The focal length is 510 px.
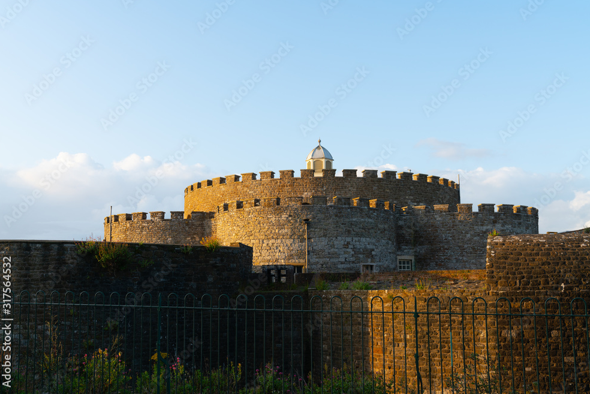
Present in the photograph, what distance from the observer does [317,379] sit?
14.0 meters

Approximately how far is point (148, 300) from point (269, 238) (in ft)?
32.0

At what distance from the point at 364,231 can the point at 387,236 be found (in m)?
1.66

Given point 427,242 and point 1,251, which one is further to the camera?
point 427,242

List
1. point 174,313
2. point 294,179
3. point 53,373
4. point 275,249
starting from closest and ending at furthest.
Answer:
1. point 53,373
2. point 174,313
3. point 275,249
4. point 294,179

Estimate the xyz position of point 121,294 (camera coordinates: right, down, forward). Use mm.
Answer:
(-4472, 2504, 13253)

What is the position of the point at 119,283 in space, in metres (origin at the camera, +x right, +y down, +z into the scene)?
(-4.58, 2.25, 13.39)

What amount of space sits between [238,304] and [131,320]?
3213mm

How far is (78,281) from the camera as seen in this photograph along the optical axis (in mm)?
12921

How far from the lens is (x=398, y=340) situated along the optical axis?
42.2 feet

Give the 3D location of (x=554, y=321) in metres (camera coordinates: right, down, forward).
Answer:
(5.85, 2.80, 11.62)

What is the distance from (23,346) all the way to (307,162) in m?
24.1

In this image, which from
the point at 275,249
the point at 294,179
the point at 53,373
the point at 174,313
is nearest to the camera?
the point at 53,373

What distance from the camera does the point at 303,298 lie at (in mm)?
15348

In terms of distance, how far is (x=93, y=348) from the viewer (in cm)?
1270

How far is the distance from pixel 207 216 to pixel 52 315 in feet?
52.6

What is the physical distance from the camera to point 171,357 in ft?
44.3

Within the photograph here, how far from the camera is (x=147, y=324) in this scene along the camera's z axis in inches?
529

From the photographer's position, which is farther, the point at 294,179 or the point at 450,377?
the point at 294,179

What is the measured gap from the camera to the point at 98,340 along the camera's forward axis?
12.9m

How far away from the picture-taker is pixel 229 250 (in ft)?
50.1

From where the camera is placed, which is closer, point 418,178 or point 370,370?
point 370,370

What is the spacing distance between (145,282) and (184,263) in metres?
1.19
